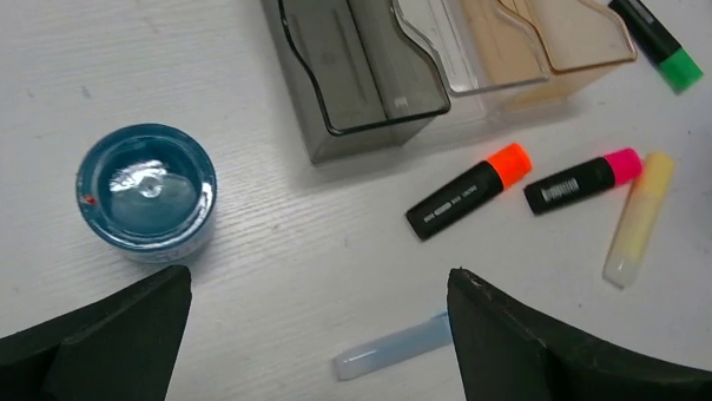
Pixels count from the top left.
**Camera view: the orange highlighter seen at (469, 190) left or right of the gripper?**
Right.

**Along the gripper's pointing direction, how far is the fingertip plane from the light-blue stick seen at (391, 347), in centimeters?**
5 cm.

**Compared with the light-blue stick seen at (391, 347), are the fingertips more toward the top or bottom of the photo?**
Top.

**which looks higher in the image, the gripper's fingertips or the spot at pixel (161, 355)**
The gripper's fingertips.

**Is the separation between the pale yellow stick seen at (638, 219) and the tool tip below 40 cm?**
Yep.

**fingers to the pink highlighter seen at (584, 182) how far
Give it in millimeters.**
291 mm.

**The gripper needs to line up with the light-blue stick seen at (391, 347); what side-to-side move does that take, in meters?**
0.04 m to the right.

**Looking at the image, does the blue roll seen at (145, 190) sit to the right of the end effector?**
Nope.

